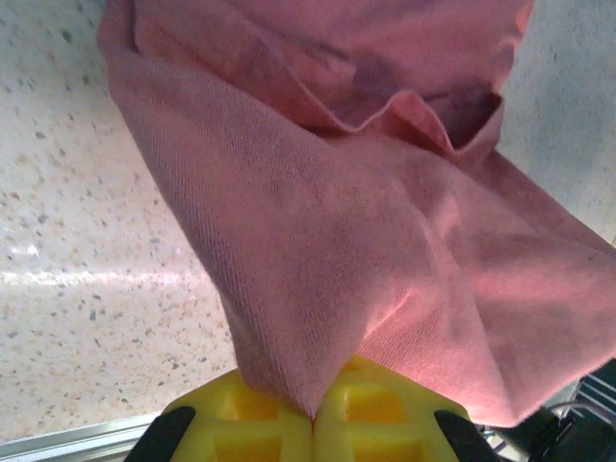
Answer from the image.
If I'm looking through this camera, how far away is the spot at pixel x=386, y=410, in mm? 71 millimetres
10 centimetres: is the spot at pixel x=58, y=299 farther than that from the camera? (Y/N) Y
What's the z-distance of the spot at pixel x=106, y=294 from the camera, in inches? 7.2 inches
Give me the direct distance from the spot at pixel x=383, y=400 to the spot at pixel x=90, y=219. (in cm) 15.4 centimetres
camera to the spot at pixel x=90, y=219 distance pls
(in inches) 6.6 inches
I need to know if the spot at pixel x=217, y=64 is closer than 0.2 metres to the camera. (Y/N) Y
